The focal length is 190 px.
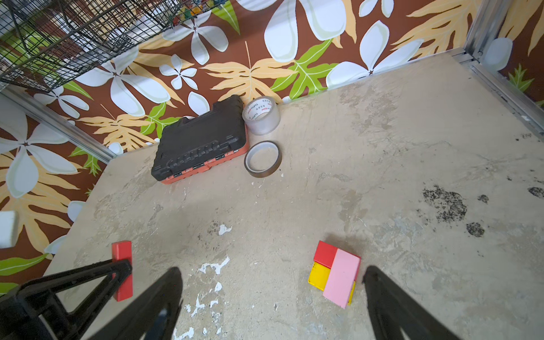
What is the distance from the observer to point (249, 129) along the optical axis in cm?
53.9

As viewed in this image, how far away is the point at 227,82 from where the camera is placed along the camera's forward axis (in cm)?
54.4

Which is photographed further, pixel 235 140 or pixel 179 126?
pixel 179 126

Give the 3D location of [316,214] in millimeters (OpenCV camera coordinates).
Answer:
(82, 77, 350)

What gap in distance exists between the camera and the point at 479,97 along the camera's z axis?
1.180 ft

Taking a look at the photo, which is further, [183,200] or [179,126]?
[179,126]

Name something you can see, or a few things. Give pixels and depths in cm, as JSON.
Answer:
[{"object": "pale pink slab", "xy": [343, 276], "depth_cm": 24.8}]

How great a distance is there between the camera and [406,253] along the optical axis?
0.28 meters

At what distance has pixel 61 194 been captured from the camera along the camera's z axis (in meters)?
0.63

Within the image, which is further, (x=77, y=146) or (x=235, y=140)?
(x=77, y=146)

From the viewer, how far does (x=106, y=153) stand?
756mm

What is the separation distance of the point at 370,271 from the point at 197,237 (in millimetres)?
395

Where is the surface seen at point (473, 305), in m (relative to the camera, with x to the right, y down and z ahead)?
(0.241, 0.151, 0.227)

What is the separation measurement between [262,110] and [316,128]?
0.552ft

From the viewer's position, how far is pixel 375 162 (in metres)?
0.36

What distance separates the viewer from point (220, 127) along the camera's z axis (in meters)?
0.49

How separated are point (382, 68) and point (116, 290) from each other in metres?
0.67

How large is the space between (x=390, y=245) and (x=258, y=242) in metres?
0.22
